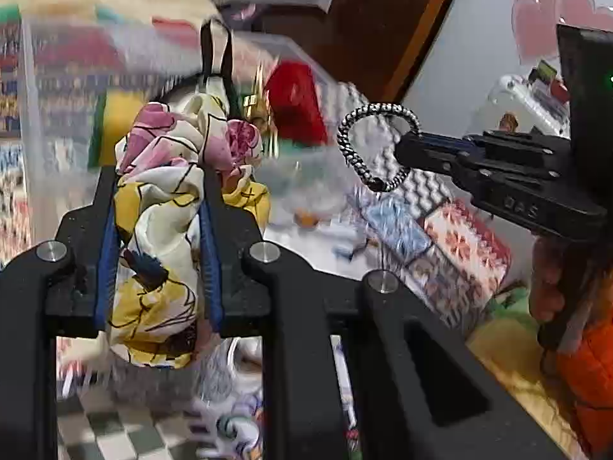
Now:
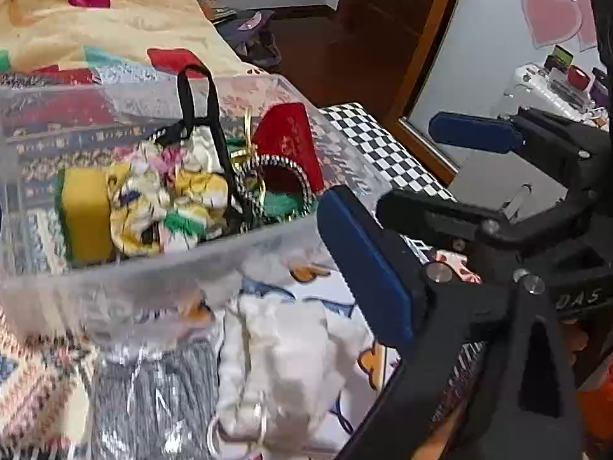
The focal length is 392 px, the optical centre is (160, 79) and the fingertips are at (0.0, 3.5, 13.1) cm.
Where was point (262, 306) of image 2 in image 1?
[278, 234]
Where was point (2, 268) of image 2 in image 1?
[36, 169]
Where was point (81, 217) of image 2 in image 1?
[115, 134]
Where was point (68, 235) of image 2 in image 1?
[98, 152]
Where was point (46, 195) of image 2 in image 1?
[63, 126]
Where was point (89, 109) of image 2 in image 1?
[104, 57]
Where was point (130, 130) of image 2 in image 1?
[144, 77]
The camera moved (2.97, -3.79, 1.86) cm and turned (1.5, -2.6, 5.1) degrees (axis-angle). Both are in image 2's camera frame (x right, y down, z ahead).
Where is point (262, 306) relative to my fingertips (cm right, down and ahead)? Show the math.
Same point in image 1: (278, 234)
Lens distortion: too large to triangulate
Depth by eye ≈ 19.3 cm
Right of the camera ≈ 5.9 cm
Down from the camera ≈ 13.1 cm
Offset = (right, down, depth) - fingertips = (5.9, 13.1, 19.3) - (0.0, 3.5, 13.1) = (5.9, 9.6, 6.2) cm
Would closing now pinch that exact spot? no
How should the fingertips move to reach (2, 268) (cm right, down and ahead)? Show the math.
Same point in image 1: (36, 169)
Lens distortion: too large to triangulate
Depth by eye ≈ 15.1 cm
Right of the camera ≈ -7.1 cm
Down from the camera ≈ 8.5 cm
Offset = (right, down, depth) - fingertips = (-7.1, 8.5, 15.1) - (0.0, 3.5, 13.1) = (-7.1, 5.0, 2.0) cm
Would closing now pinch that exact spot? no
